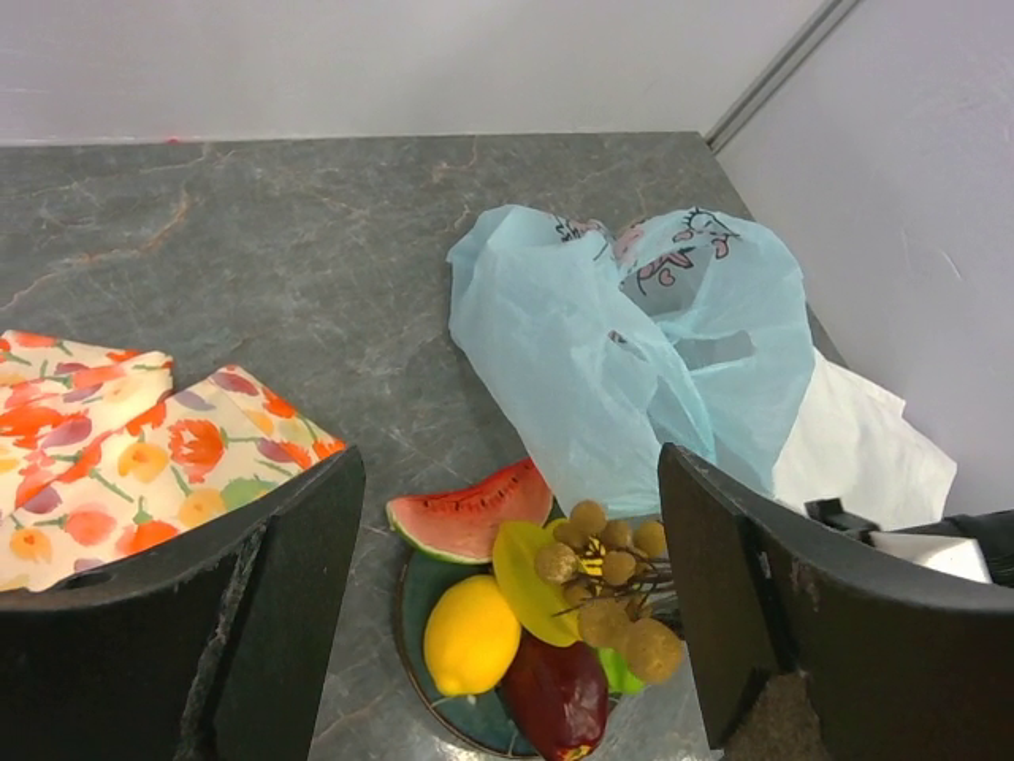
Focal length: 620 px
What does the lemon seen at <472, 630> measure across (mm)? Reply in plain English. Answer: The lemon seen at <472, 630> is roughly 69mm across.
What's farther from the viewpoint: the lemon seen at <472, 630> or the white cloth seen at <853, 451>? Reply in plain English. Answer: Of the lemon seen at <472, 630> and the white cloth seen at <853, 451>, the one sitting further away is the white cloth.
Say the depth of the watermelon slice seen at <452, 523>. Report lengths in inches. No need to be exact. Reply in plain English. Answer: Along the camera's viewing axis, the watermelon slice seen at <452, 523> is 19in out.
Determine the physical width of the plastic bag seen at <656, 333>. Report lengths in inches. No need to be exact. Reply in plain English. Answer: Measured across, the plastic bag seen at <656, 333> comes to 12in.
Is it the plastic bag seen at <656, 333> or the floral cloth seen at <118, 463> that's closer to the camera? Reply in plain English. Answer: Looking at the plastic bag seen at <656, 333> and the floral cloth seen at <118, 463>, what sits nearer the lens is the floral cloth.
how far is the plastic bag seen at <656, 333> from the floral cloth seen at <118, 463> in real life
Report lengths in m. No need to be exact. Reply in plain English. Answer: The floral cloth seen at <118, 463> and the plastic bag seen at <656, 333> are 0.40m apart.
